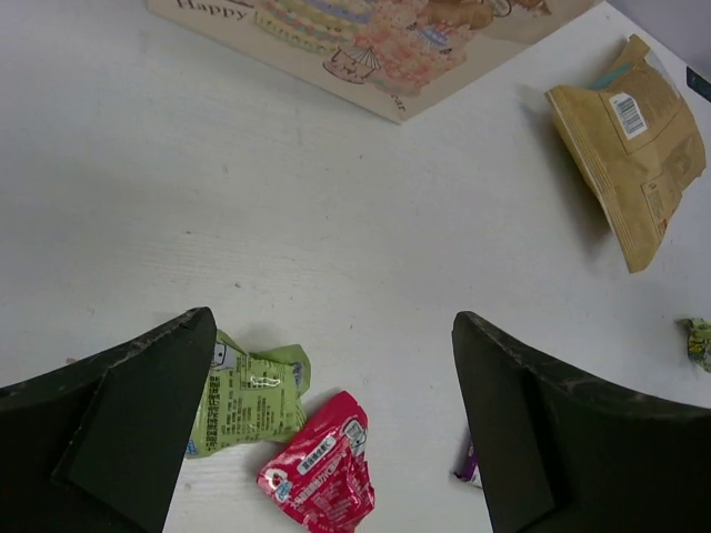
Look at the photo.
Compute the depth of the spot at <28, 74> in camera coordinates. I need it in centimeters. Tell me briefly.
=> About 24.9 cm.
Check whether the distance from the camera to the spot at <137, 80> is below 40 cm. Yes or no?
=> Yes.
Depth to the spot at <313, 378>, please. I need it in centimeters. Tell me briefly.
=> It's roughly 32.1 cm from the lens.
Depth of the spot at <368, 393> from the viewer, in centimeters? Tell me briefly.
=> Depth: 34.3 cm.
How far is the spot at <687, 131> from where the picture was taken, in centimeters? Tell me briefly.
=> Estimated at 48.2 cm.
